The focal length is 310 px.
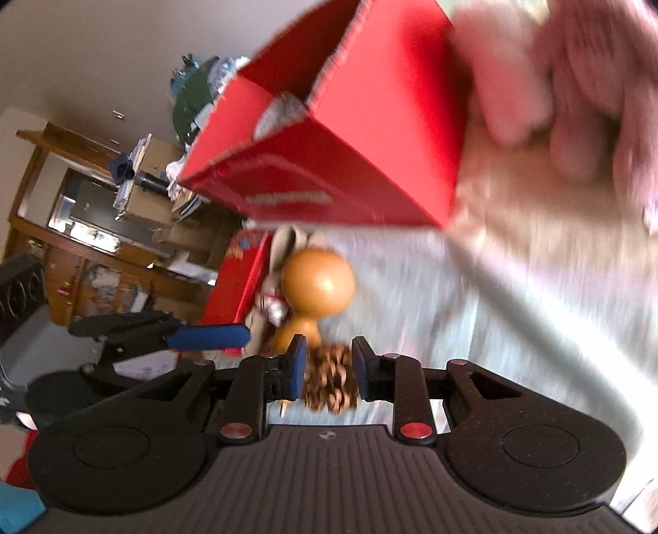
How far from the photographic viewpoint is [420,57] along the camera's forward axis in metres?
0.145

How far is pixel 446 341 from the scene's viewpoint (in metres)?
0.164

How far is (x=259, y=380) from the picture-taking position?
76mm

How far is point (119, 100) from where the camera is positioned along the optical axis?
3.313 feet

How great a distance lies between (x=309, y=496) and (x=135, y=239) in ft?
12.711

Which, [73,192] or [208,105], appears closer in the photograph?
[208,105]

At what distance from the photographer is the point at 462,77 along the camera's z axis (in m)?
0.179

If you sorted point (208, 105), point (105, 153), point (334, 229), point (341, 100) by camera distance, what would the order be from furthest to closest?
1. point (105, 153)
2. point (208, 105)
3. point (334, 229)
4. point (341, 100)

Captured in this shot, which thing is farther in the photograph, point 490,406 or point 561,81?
point 561,81

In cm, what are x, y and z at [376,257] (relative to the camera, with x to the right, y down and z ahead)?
(3.3, -0.9, 22.1)

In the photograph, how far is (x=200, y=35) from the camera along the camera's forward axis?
62.6 centimetres

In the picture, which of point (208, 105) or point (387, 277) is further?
point (208, 105)

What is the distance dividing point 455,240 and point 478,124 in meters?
0.095

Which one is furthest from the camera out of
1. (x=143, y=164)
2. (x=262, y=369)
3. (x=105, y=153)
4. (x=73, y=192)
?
(x=73, y=192)

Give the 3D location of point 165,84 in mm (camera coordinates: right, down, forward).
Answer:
(-628, -708, 883)

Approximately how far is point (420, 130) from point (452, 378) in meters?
0.135

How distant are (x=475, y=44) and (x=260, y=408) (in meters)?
0.225

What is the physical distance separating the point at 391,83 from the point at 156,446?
0.552 feet

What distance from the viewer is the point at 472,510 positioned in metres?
0.034

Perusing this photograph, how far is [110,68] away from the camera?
2.544 ft

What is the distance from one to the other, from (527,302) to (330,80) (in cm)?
14.2

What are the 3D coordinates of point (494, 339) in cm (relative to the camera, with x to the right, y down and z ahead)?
(8.8, 3.8, 14.4)

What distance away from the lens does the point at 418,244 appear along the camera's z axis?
19.7cm
